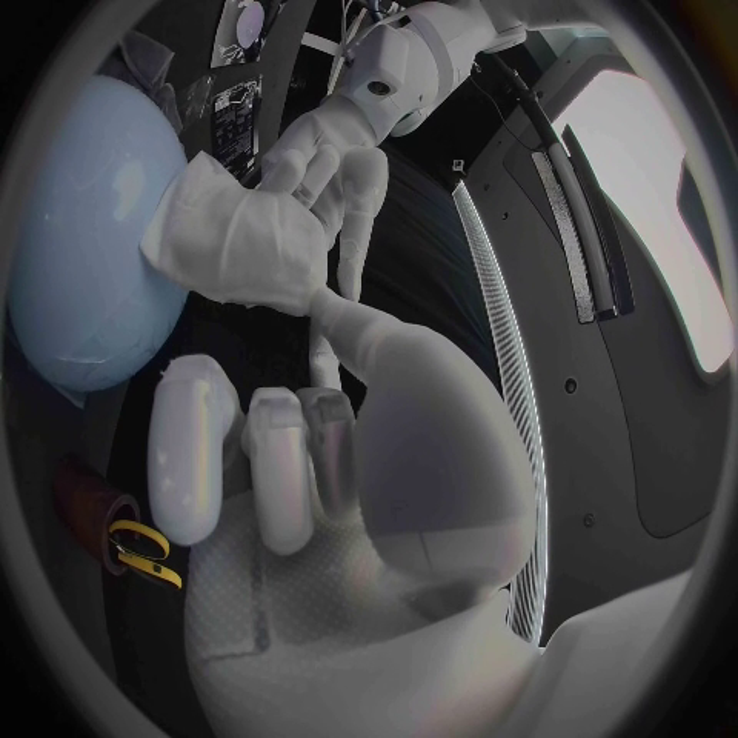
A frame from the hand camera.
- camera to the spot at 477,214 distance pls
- Maybe 193.1 centimeters.
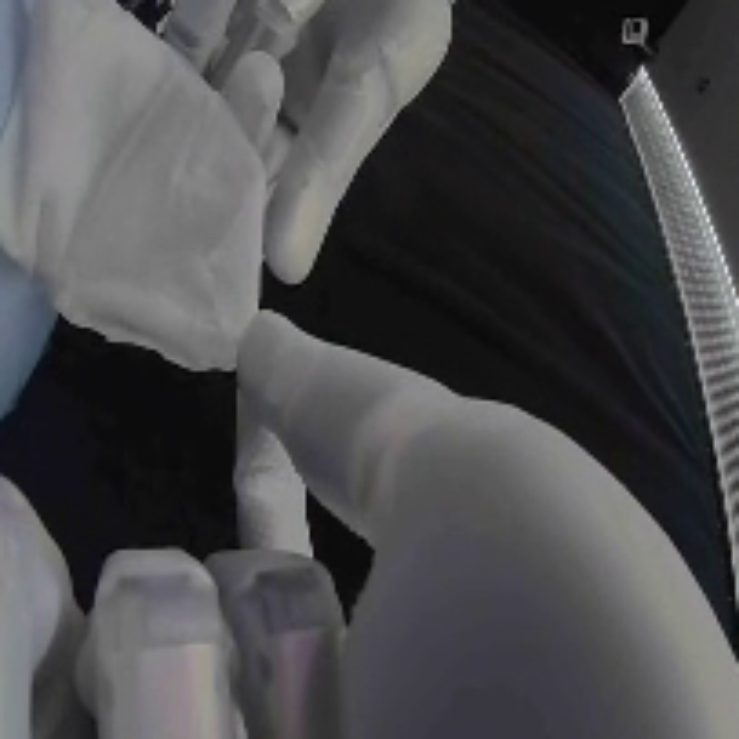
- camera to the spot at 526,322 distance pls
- Maybe 123.8 centimeters.
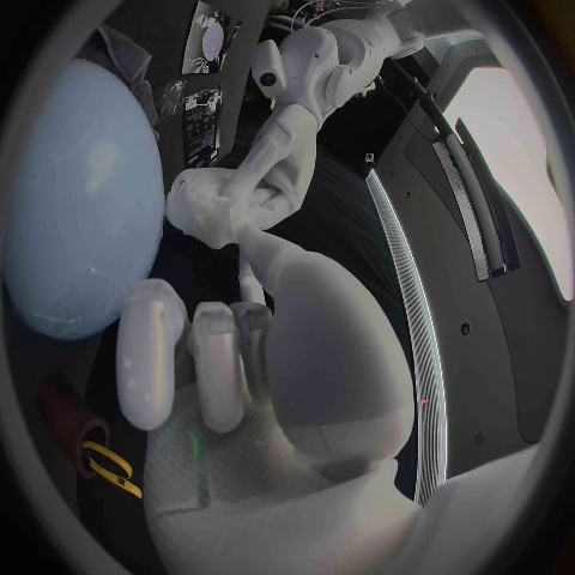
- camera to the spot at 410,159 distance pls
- Maybe 163.6 centimeters.
